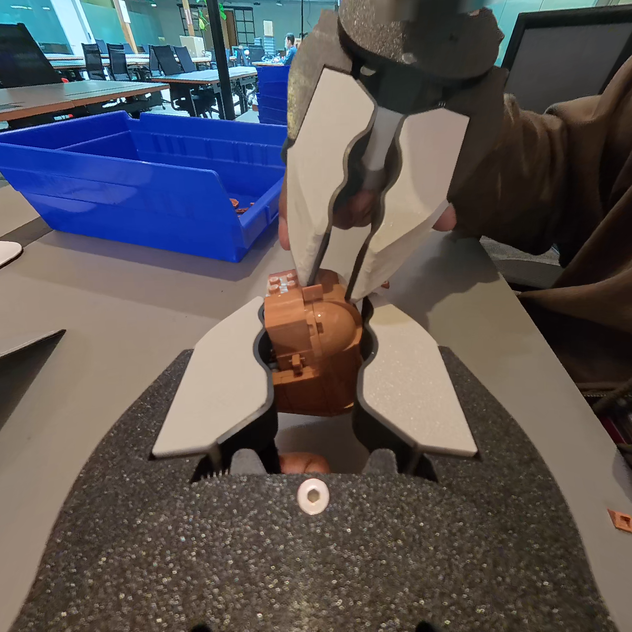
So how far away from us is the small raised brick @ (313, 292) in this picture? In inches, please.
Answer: I'd say 4.2 inches.
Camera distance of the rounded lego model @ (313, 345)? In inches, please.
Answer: 4.0 inches, roughly.
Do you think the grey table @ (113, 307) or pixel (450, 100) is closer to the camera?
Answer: Pretty sure it's pixel (450, 100).
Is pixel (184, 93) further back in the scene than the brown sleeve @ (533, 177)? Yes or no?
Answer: Yes.
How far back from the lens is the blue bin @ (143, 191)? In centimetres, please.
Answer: 26.1 centimetres or so.
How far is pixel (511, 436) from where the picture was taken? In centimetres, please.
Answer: About 6.4 centimetres.
